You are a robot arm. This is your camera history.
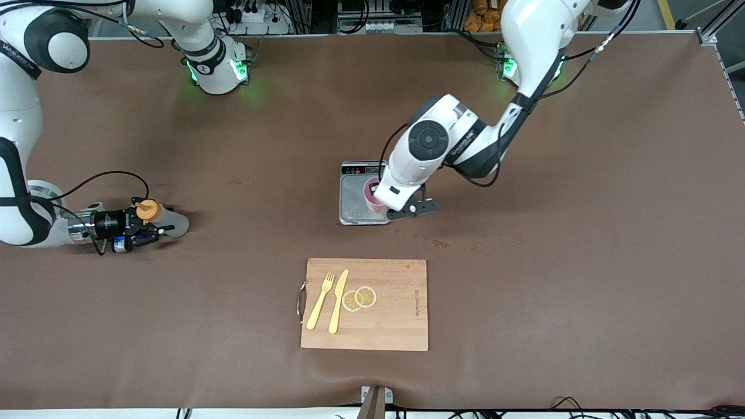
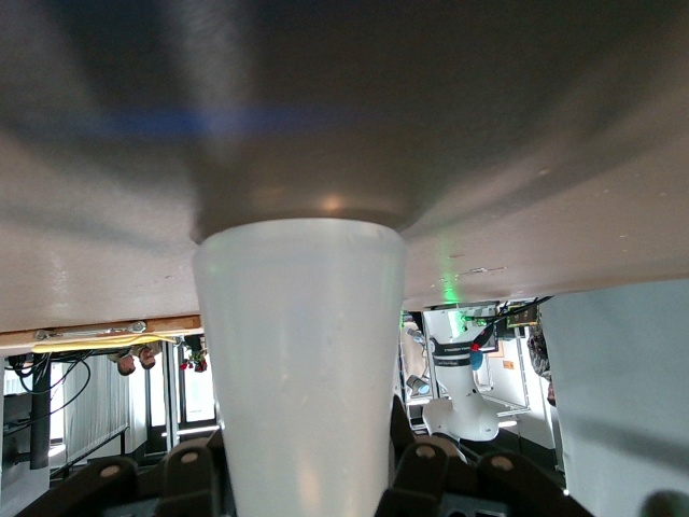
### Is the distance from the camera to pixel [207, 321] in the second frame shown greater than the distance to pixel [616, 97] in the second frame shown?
Yes.

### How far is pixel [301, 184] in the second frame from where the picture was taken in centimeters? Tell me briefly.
It's 9.0cm away.

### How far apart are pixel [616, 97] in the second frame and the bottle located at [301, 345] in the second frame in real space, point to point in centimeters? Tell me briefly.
Straight line: 8.2cm.

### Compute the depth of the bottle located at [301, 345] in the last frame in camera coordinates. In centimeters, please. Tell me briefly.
Looks like 10.6cm.

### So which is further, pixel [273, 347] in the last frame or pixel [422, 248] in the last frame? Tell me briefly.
Pixel [422, 248] in the last frame is farther.

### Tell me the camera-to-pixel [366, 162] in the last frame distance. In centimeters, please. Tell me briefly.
8.1cm.

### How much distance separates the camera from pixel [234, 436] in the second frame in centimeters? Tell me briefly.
About 11.4cm.

